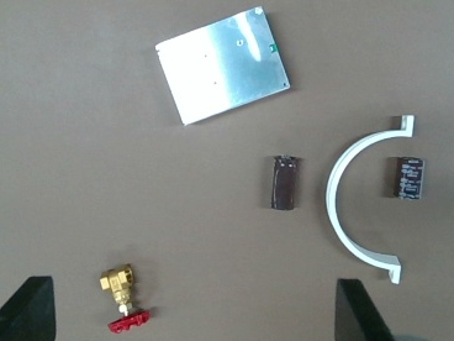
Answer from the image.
Straight-line range from the fingertips to the small dark capacitor @ x=285, y=168: 40.9 cm.
Straight-line range from the fingertips to the metal plate @ x=222, y=66: 40.6 cm.
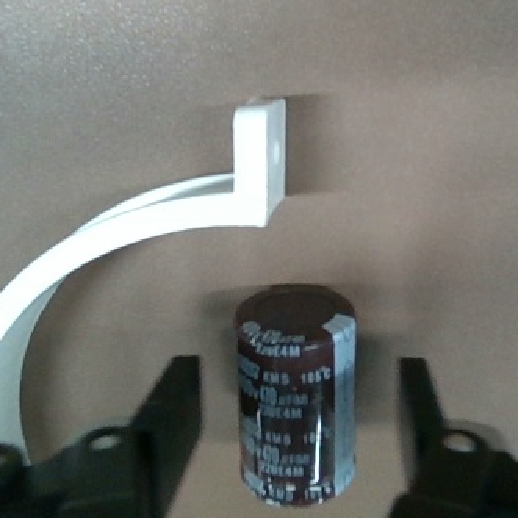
Straight-line range from the fingertips to the white curved clip @ x=241, y=197: 7.0 cm.
Straight-line range from the fingertips to the capacitor @ x=296, y=330: 3.9 cm.
